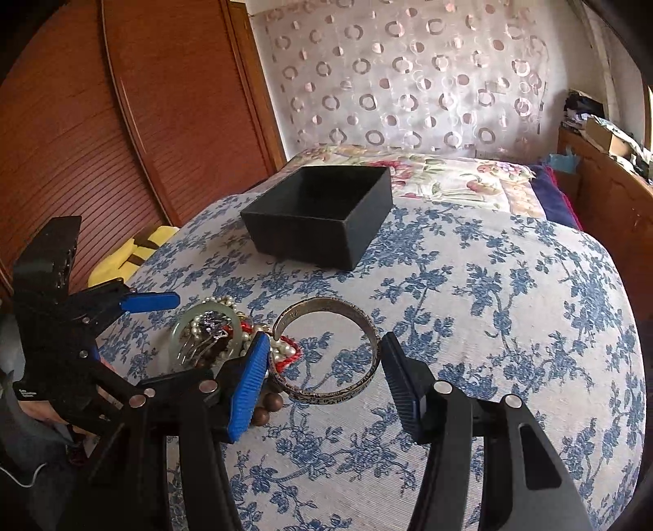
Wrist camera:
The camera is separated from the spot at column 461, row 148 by 159.7 centimeters.
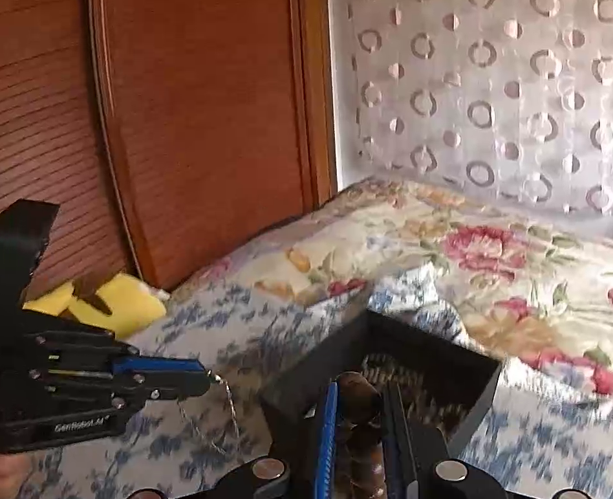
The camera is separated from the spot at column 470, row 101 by 181.9 centimeters.
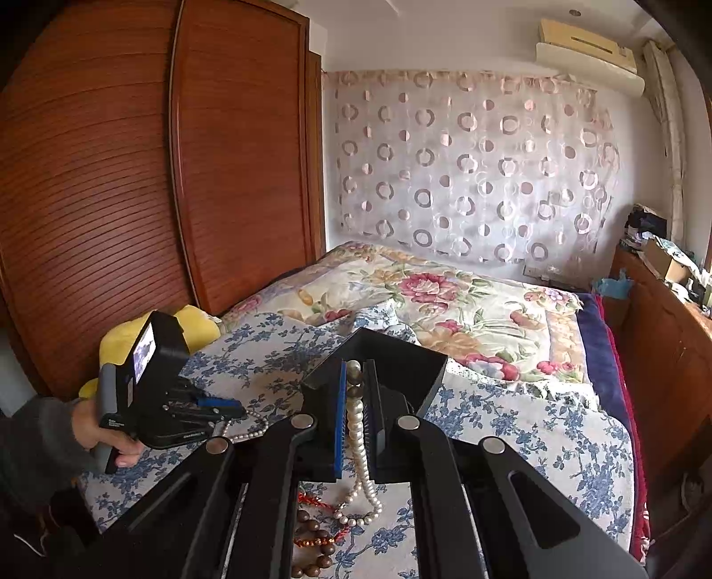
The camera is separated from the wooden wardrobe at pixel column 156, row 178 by 65.7 centimeters.
